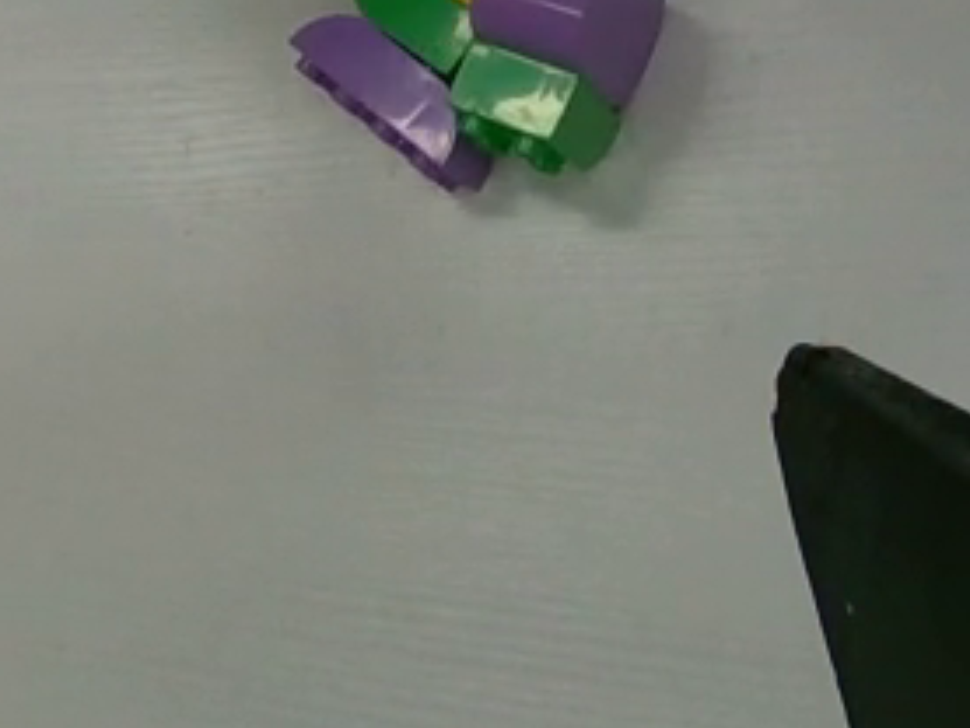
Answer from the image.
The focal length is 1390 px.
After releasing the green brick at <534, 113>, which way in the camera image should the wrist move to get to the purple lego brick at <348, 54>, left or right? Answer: left
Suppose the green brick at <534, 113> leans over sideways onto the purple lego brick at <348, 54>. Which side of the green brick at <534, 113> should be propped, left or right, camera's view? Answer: left
